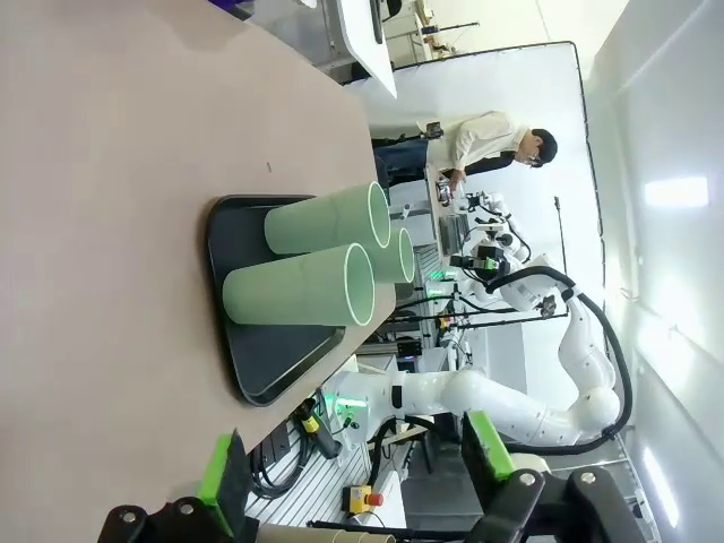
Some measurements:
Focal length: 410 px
Depth of the ceiling lamp seen at (x=678, y=192) from the viewer in metres? Roughly 2.9 m.
Tell me how far into the scene the spot at (x=652, y=481) sits, measured from the camera. [metres] It's 3.1 m away.
Tell me how far into the scene the spot at (x=513, y=359) sits, measured from the camera. [metres] It's about 3.6 m away.
dist the spot at (x=652, y=481) to the ceiling lamp seen at (x=678, y=192) in metres? Close to 2.9 m.
Does the camera see the spot at (x=567, y=505) at a greater distance than the spot at (x=706, y=209)? Answer yes or no. no
Camera-to-spot at (x=648, y=488) range in metres? I'd say 3.2 m.
